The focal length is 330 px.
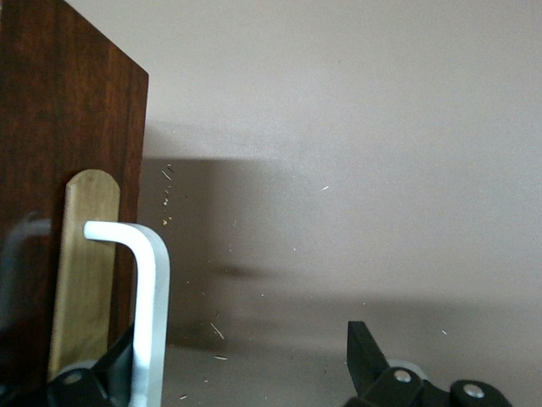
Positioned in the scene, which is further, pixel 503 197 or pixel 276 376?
pixel 276 376

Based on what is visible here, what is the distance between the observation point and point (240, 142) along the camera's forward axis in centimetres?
28.5

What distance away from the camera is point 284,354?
270 mm

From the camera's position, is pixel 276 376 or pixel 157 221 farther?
pixel 157 221

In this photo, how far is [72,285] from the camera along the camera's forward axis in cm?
13.1

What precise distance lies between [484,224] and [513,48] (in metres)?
0.137

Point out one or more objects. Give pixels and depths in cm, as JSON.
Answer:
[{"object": "white handle", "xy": [147, 288], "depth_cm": 12.4}]

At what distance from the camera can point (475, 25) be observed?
10.08 inches

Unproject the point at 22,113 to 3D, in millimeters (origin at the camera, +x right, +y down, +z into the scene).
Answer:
(-89, -33, 116)

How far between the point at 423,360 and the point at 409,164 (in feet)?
0.502

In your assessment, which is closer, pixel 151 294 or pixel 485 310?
pixel 151 294

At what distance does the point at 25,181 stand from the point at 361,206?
21.8cm

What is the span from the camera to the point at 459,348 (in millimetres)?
249

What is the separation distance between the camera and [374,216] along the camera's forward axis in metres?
0.263

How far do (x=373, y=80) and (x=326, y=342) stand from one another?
0.711ft

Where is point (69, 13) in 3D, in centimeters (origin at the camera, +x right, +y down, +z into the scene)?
(-8.4, -7.9, 13.3)

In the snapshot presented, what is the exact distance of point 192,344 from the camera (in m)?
0.284

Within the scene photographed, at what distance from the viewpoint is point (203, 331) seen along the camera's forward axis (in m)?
0.283
